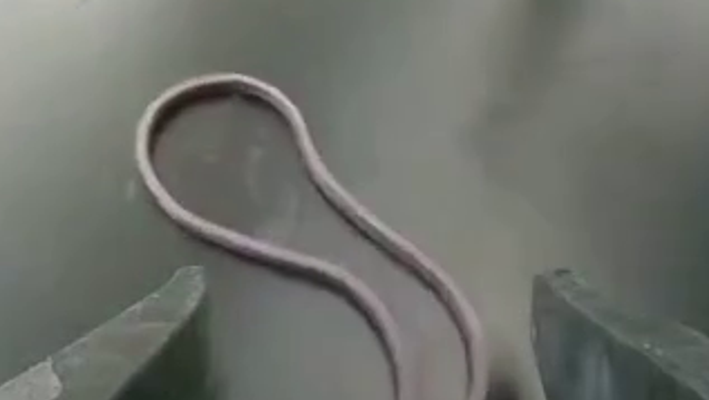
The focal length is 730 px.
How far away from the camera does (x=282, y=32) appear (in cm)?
16.7

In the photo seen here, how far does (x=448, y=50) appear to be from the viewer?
0.168m

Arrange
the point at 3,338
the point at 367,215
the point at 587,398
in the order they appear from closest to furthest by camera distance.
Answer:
the point at 587,398 < the point at 3,338 < the point at 367,215

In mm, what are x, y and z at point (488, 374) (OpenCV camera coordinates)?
(22, 29, 122)

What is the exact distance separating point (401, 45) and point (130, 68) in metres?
0.061

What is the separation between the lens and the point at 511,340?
12.6cm

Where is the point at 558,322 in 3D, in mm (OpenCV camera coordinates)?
(27, 16, 99)

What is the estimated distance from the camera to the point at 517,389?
121 millimetres

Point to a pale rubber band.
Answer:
[305, 244]

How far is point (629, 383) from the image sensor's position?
0.082 meters

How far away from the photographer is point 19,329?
0.118 meters

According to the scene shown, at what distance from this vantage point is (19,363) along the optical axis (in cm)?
11.5

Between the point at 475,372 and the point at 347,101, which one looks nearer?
the point at 475,372

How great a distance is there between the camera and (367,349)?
12.3cm

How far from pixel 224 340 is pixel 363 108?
0.195 feet

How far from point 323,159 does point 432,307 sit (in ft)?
0.123

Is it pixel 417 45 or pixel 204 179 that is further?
pixel 417 45

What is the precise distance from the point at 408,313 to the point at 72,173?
7.0cm
